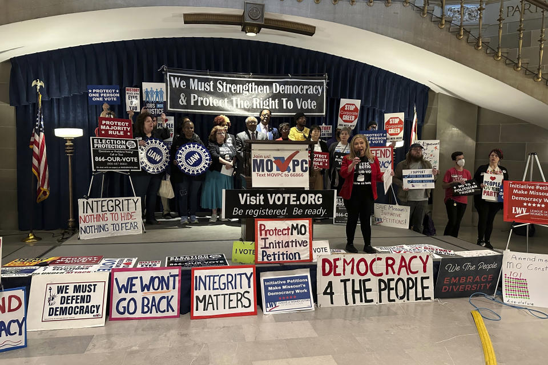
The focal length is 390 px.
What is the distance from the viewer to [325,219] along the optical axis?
19.2 feet

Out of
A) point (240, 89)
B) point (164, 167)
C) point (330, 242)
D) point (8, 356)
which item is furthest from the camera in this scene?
point (240, 89)

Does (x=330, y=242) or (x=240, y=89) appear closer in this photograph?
(x=330, y=242)

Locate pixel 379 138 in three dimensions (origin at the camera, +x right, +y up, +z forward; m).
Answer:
(1.40, 0.59, 5.20)

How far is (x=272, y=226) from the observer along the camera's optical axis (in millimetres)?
3285

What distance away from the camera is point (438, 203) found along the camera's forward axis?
7.09 meters

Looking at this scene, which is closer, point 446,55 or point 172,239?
point 172,239

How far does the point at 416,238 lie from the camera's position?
4.67 meters

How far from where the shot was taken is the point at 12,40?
475 cm

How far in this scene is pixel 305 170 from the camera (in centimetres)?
347

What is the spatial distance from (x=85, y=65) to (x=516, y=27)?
695cm

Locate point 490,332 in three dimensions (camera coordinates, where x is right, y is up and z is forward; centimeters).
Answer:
(151, -105, 272)

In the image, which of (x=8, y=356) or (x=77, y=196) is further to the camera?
(x=77, y=196)

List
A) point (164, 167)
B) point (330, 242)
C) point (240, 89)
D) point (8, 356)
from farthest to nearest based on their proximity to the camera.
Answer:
point (240, 89)
point (164, 167)
point (330, 242)
point (8, 356)

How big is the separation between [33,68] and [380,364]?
577 centimetres

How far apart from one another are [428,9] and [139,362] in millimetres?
5423

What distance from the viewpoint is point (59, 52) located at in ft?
18.2

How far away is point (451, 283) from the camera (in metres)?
3.38

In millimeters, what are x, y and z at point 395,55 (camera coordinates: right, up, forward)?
(1828, 1913, 5855)

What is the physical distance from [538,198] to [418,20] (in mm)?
2852

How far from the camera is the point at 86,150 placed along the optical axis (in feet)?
18.8

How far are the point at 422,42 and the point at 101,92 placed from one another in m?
4.41

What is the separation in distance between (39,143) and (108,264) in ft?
8.91
